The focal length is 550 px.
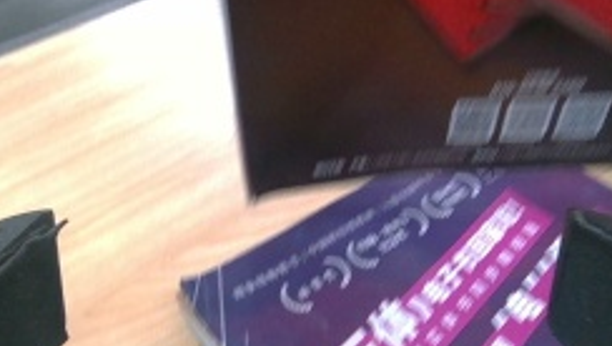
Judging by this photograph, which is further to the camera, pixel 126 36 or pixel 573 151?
pixel 126 36

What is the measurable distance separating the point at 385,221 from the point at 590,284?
156 millimetres

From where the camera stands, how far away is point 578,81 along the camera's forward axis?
16.4cm

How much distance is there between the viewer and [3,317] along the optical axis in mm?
69

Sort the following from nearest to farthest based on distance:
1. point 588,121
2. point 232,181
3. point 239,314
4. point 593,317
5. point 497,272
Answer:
point 593,317 → point 588,121 → point 239,314 → point 497,272 → point 232,181

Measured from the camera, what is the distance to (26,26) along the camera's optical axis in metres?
1.546

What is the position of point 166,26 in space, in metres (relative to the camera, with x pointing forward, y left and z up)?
(0.404, 0.105, 0.110)

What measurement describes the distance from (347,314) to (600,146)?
98 millimetres

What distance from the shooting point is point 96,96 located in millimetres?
343

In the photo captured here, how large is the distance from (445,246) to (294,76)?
0.106m

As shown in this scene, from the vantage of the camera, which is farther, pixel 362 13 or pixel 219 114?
pixel 219 114

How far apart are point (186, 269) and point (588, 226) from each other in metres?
0.200

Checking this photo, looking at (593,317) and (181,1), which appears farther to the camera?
(181,1)

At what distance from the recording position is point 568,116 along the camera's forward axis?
0.171 metres

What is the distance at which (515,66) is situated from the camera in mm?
160

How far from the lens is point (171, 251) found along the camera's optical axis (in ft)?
0.843

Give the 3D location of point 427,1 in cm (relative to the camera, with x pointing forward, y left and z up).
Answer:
(14.8, -3.1, 4.5)

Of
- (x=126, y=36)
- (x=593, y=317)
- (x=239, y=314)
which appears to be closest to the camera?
(x=593, y=317)

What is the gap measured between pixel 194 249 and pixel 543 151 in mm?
157

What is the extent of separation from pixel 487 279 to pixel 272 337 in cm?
8.7

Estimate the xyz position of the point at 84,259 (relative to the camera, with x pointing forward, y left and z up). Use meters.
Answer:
(0.252, 0.108, -0.042)

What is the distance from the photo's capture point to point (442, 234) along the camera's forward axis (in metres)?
0.229

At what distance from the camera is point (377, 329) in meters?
0.196
